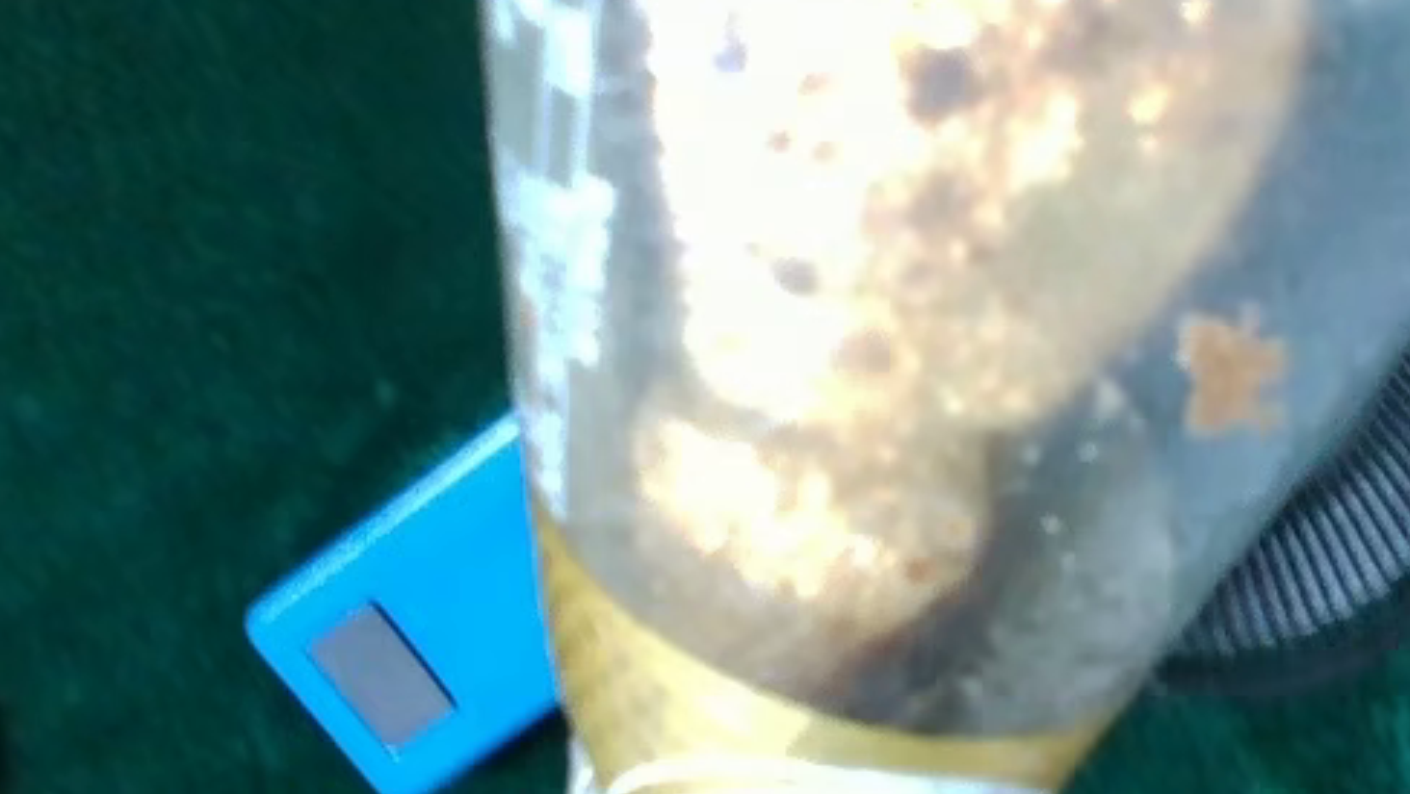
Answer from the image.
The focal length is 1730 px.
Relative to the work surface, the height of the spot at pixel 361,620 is 3.1 cm.
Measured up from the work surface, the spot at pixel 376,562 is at 3.1 cm.
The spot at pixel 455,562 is 3.0 cm above the work surface.
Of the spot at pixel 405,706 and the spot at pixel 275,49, the spot at pixel 275,49 is lower.
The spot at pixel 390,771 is 2.8 cm above the work surface.
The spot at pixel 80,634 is 0.0 cm above the work surface.
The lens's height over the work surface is 35.2 cm.
